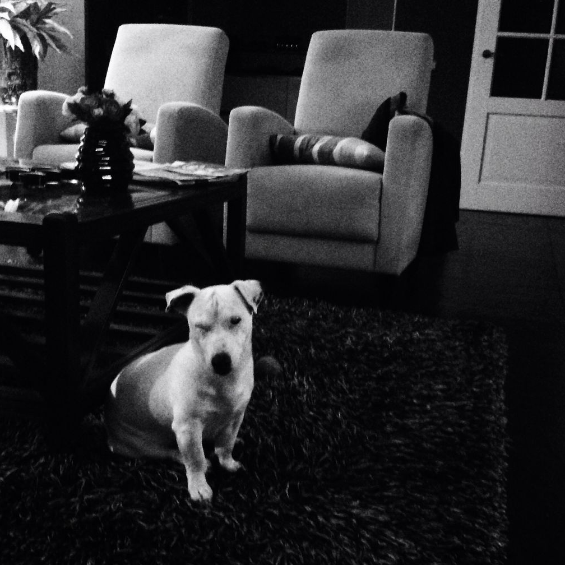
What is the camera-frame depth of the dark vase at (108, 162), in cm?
171.8
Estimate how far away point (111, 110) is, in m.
1.67
